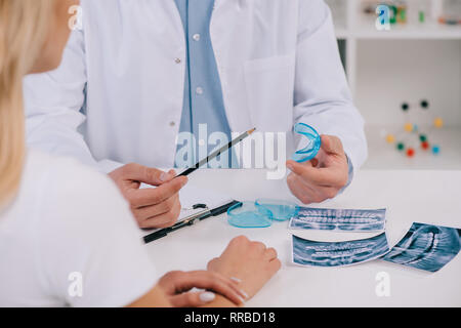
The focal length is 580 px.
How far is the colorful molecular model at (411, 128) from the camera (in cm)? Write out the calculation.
Edges: (409, 102), (409, 158)
True size ~ 23.2 cm
Apparent size = 158 - 102 = 56 px
Distance from the camera = focal length * true size / apparent size = 580 * 23.2 / 56 = 240.3 cm
